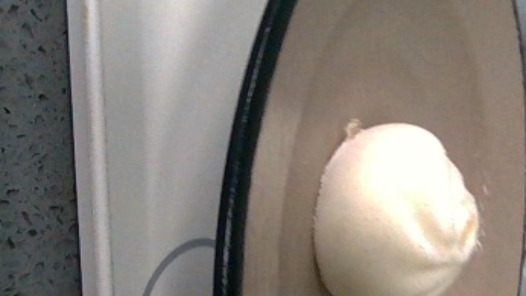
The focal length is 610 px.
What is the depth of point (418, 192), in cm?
16.4
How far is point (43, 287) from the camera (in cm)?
13.2
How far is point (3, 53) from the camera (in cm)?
12.2
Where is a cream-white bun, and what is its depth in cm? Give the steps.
Pixel: (396, 217)
Opposite edges: (315, 216), (478, 226)
Size in the image = √((478 − 315)² + (226 − 216)²) = 163 px
Physical size ≈ 4.7 cm
Depth = focal length × physical size ÷ size in the image = 610 × 4.7 ÷ 163 = 17.6 cm
